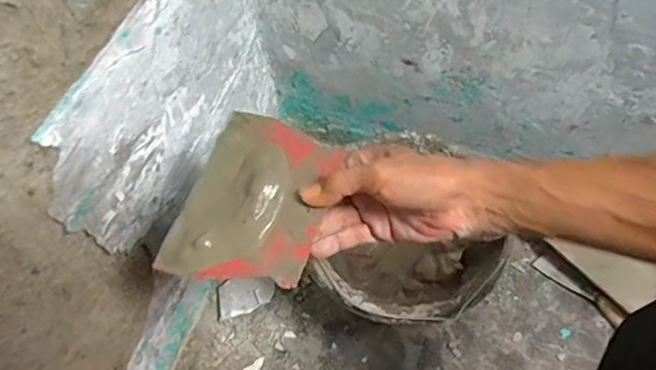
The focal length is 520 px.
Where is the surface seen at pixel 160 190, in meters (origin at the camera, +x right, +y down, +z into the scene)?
(-0.199, 0.007, 0.617)

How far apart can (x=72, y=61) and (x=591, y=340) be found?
75.2 centimetres

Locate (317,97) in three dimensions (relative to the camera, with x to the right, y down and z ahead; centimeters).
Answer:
(-1.7, -14.8, 88.1)

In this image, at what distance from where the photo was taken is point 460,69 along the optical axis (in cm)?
71.7

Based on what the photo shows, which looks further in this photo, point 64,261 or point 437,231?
point 64,261

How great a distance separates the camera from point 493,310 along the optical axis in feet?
2.58

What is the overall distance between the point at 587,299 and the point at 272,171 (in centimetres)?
56.7

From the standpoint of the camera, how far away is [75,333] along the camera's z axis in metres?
0.54

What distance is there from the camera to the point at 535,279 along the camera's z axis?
806 millimetres

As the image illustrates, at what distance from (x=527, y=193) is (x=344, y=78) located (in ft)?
1.56

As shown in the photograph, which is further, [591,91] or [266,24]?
[266,24]

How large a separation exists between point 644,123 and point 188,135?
592 mm

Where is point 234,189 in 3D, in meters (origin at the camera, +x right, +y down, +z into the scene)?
(-0.085, 0.004, 0.472)

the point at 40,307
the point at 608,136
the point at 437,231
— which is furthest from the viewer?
the point at 608,136

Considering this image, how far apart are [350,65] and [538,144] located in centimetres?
30.8

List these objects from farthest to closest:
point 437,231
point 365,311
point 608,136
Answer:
point 608,136 > point 365,311 > point 437,231

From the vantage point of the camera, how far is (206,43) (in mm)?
638

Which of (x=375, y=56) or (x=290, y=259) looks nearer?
(x=290, y=259)

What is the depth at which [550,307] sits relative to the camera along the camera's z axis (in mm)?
788

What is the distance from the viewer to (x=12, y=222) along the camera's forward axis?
16.60 inches

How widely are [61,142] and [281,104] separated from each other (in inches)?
19.60

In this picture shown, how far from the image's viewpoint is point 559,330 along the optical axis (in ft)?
2.50

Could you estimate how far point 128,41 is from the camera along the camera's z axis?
497mm
